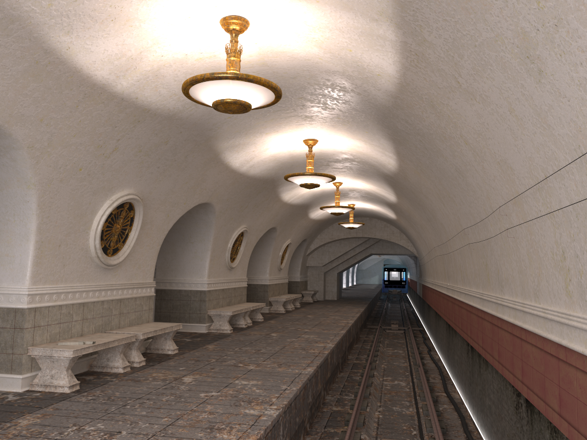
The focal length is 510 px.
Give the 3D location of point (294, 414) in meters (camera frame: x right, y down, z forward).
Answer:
(0.01, 2.35, 6.17)

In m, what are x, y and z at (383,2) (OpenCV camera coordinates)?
(0.71, -1.71, 4.01)

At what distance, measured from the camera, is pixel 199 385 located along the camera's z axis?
21.4 feet

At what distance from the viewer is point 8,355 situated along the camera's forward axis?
6.09m

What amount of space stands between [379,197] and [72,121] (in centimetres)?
1132

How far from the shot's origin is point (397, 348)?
17.6 metres

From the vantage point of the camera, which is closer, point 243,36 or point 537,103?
point 537,103

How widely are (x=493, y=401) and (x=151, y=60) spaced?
6.31 m

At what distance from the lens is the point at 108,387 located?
632cm

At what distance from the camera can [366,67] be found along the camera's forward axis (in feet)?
18.4

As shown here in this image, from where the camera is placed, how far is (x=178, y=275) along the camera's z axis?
39.9 feet

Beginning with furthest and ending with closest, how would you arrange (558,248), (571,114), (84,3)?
(84,3)
(558,248)
(571,114)

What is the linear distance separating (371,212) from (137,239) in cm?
1422

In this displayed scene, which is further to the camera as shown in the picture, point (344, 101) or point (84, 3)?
point (344, 101)

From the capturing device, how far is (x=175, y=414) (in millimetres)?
5218

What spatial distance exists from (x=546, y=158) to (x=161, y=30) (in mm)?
3830

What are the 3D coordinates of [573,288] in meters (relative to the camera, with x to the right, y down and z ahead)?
(1.97, 0.48, 3.60)

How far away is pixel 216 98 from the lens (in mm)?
4985

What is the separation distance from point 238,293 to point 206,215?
3.72 metres

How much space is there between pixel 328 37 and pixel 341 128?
361cm

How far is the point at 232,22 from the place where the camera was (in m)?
5.12

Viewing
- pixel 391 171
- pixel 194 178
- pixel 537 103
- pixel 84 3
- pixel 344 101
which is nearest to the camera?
pixel 537 103

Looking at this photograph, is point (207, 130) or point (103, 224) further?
point (207, 130)
